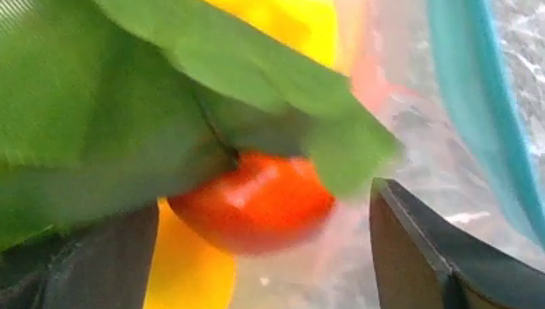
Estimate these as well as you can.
| the surface at column 510, row 77/the surface at column 250, row 270 closer to camera | The surface at column 250, row 270. |
| the surface at column 255, row 202 or the surface at column 96, row 264 in front | The surface at column 96, row 264. |
| the surface at column 105, row 240 distance to camera | 0.11 meters. |
| depth reading for the surface at column 49, row 56 | 0.09 meters. |
